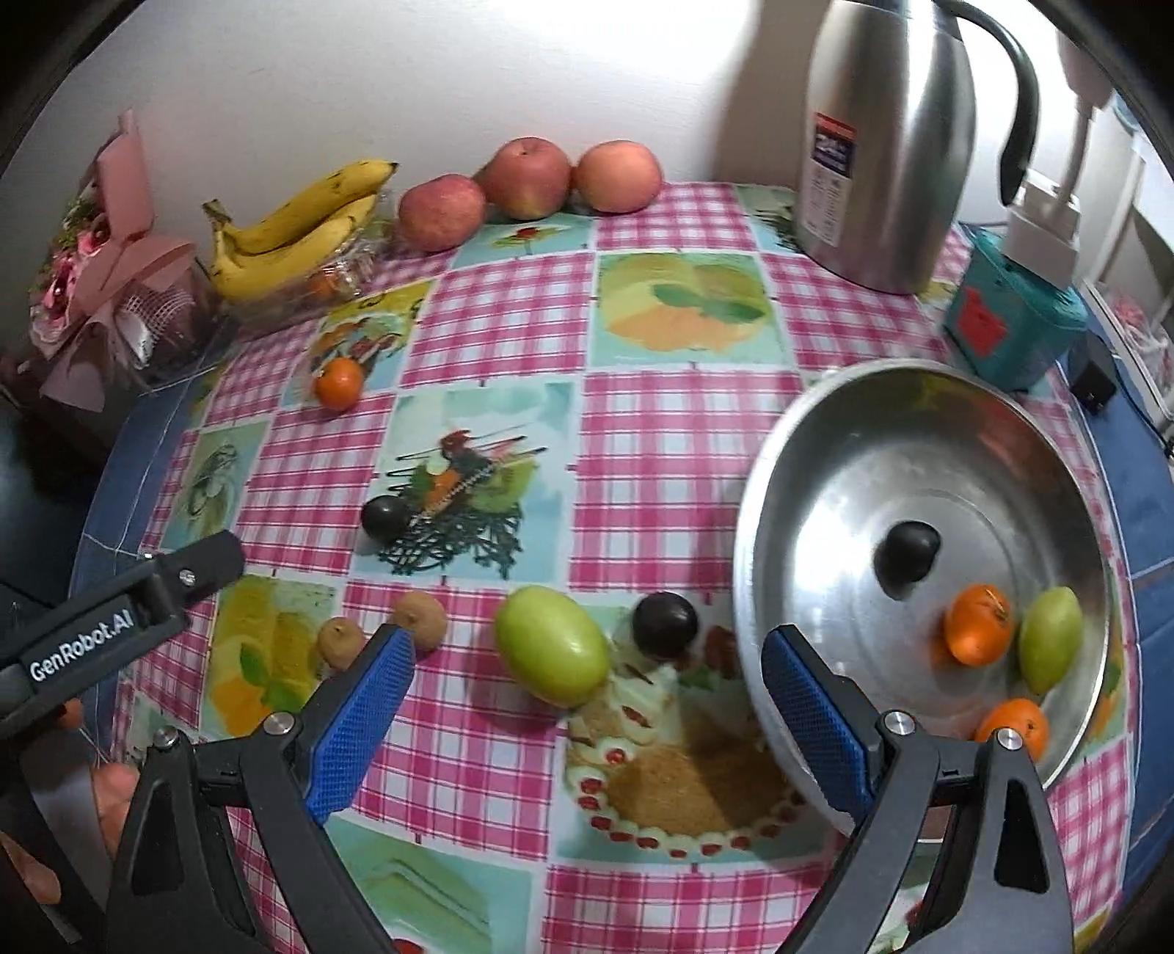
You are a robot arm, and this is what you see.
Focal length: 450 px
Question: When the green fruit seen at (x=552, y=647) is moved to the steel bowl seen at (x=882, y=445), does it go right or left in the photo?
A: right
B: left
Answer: A

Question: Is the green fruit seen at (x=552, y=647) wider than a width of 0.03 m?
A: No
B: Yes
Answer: B

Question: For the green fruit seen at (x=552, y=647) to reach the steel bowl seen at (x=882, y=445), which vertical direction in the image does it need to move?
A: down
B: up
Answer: B

